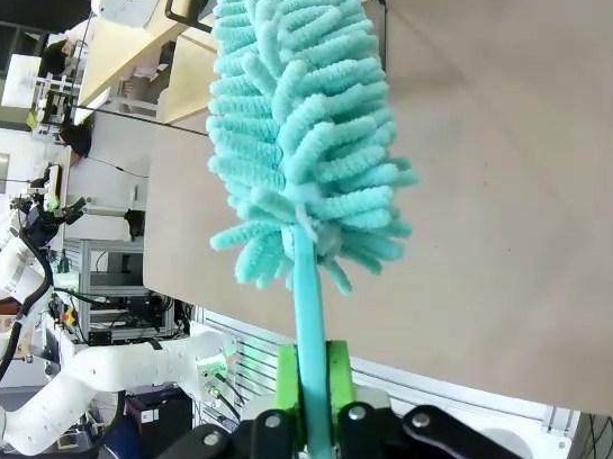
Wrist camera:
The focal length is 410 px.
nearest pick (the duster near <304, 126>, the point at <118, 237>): The duster near <304, 126>.
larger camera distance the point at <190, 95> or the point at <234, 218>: The point at <234, 218>.
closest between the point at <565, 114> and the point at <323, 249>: The point at <323, 249>.
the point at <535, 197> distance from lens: 43 centimeters.
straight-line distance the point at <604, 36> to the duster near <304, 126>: 48 centimeters.
